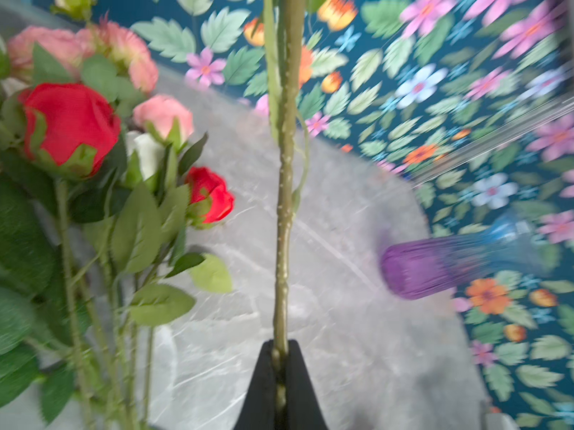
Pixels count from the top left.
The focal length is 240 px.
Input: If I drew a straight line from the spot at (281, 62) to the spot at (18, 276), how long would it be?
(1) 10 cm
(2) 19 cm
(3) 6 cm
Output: 2
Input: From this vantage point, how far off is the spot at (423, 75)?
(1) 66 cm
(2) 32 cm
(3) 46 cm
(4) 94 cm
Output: 3
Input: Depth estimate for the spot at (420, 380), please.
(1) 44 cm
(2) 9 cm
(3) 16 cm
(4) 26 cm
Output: 1
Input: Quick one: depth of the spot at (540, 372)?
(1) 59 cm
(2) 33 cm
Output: 1
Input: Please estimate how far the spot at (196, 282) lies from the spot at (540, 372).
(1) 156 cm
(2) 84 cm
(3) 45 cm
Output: 2
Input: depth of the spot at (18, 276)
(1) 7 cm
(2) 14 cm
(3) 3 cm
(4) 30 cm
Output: 2
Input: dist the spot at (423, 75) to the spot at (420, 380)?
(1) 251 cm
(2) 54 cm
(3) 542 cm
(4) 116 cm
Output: 2
